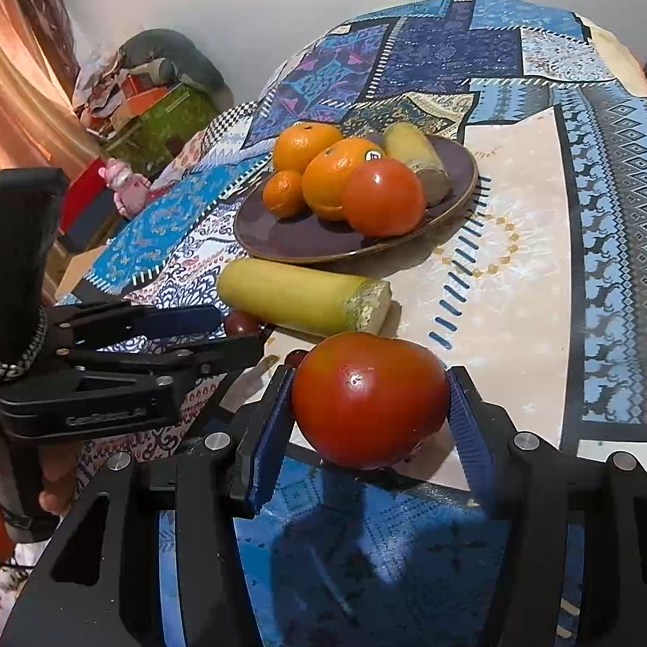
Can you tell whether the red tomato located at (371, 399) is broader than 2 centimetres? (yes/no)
yes
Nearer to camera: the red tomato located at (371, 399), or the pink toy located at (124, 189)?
the red tomato
